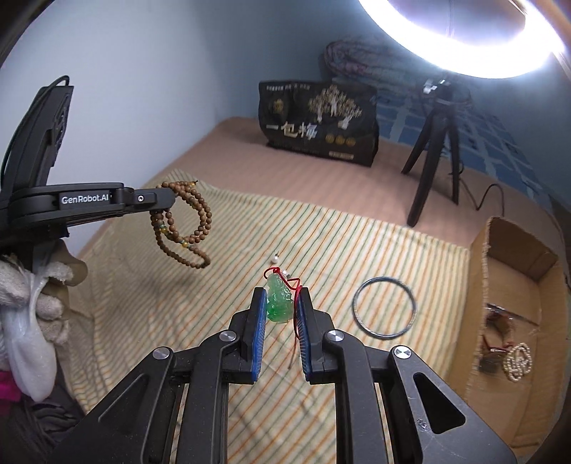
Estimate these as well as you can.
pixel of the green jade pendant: (279, 303)
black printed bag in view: YES
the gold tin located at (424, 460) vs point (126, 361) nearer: not in this picture
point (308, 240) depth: 27.0 centimetres
